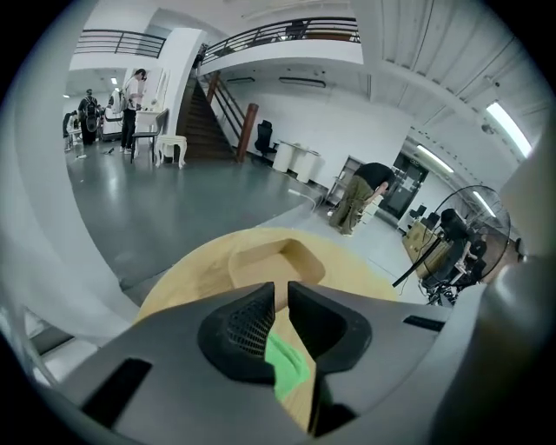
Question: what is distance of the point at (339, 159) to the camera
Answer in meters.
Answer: 2.89 metres, roughly.

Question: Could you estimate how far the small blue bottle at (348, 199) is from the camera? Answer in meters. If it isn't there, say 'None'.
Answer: None

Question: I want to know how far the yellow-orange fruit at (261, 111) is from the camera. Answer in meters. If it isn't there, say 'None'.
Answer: None

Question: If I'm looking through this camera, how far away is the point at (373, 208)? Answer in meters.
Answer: I'd estimate 2.99 metres.

